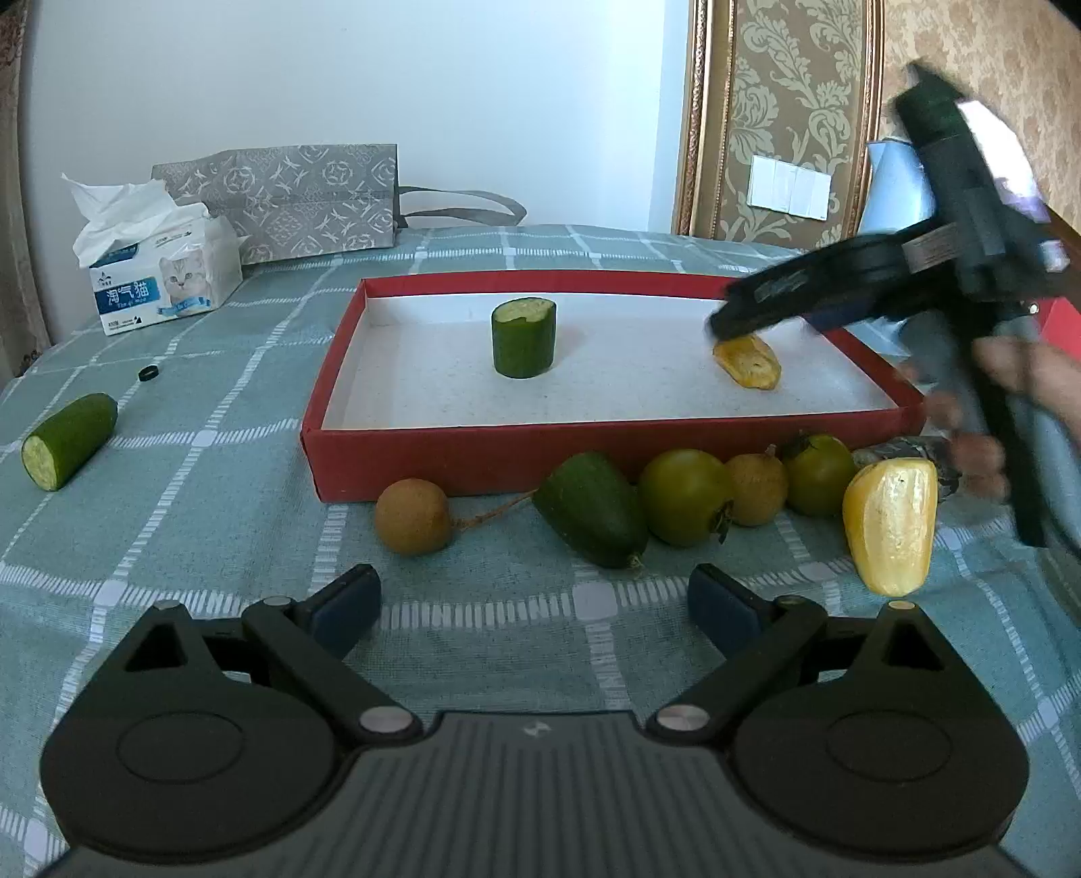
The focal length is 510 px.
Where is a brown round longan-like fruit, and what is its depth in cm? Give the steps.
Position in the image: (413, 517)
Opposite edges: (374, 526), (450, 508)
Size in the image = sqrt((450 - 374)**2 + (526 - 508)**2) = 78 px
Physical size ~ 2.7 cm
Depth = focal length * physical size / size in the image = 510 * 2.7 / 78 = 17.7 cm
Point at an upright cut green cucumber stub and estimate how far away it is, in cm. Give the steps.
Position in the image: (524, 338)
Opposite edges: (523, 298), (523, 378)
Size in the image = 378 - 298 = 80 px
Physical size ~ 4.4 cm
Depth = focal length * physical size / size in the image = 510 * 4.4 / 80 = 28.1 cm
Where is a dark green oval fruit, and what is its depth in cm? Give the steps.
Position in the image: (592, 517)
Opposite edges: (556, 468), (640, 557)
Size in the image = sqrt((640 - 556)**2 + (557 - 468)**2) = 122 px
Physical size ~ 4.2 cm
Depth = focal length * physical size / size in the image = 510 * 4.2 / 122 = 17.6 cm
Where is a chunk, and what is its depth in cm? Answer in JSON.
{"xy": [747, 362], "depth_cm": 27.7}
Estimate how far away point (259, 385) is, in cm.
26.5
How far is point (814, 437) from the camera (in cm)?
19.2
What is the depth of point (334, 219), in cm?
46.7
